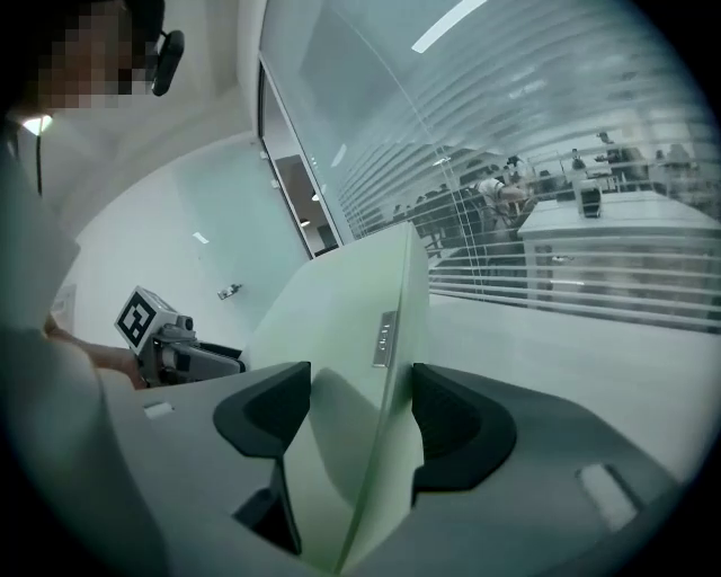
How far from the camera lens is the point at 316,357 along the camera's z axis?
111 millimetres

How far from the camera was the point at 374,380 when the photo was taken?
0.275 feet

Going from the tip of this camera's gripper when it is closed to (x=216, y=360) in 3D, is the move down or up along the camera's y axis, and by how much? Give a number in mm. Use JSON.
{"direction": "down", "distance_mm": 33}

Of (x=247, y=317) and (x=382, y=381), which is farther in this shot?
(x=247, y=317)

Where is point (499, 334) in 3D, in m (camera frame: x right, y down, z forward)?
(0.210, 0.079, 0.211)

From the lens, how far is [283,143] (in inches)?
53.19

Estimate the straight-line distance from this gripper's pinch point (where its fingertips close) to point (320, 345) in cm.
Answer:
2.6

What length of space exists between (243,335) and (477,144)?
1794 millimetres

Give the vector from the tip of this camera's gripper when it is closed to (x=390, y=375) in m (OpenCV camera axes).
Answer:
(0.022, -0.004, -0.025)

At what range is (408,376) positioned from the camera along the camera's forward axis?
91 mm

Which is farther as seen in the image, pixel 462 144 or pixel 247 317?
pixel 247 317

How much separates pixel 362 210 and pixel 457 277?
363 millimetres

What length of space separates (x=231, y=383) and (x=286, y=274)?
153.7cm

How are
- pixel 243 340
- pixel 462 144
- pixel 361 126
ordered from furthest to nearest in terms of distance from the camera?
pixel 243 340
pixel 361 126
pixel 462 144

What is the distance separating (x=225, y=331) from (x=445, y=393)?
174.3 cm

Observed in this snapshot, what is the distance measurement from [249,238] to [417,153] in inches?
58.55

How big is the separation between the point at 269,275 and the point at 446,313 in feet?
4.78

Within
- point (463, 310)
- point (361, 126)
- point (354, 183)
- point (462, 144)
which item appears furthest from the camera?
point (354, 183)

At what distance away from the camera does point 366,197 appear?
48.8cm

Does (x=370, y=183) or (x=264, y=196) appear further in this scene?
(x=264, y=196)

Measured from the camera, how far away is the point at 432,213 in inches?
13.23

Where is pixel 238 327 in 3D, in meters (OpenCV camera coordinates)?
(-1.088, 0.399, 1.277)

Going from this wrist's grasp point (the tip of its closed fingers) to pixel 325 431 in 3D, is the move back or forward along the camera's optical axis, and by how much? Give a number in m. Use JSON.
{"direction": "back", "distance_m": 0.030}

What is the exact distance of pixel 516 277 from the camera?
0.784 feet

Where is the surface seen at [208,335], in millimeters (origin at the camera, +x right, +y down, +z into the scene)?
(-1349, 470, 1162)

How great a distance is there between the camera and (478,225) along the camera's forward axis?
265 millimetres

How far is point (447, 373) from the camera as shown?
0.07 metres
